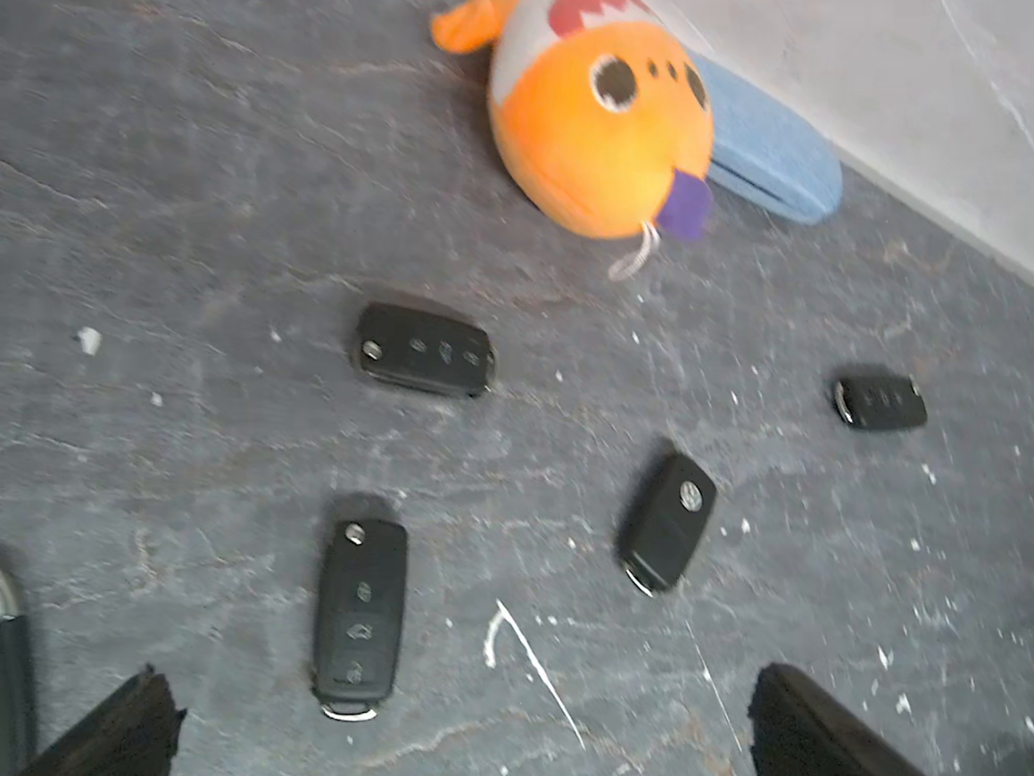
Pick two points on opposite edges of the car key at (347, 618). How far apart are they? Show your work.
Actual span ≈ 3.3 cm
Edges: (316, 615), (401, 624)
Apparent span = √((401 - 316)² + (624 - 615)²) = 85 px
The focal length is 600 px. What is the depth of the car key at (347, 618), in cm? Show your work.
Distance = focal length × actual span / apparent span = 600 × 3.3 / 85 = 23.3 cm
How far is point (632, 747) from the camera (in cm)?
27.4
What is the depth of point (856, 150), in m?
0.479
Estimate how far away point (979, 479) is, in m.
0.420
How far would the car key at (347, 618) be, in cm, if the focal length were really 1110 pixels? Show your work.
Distance = focal length × actual span / apparent span = 1110 × 3.3 / 85 = 43.1 cm
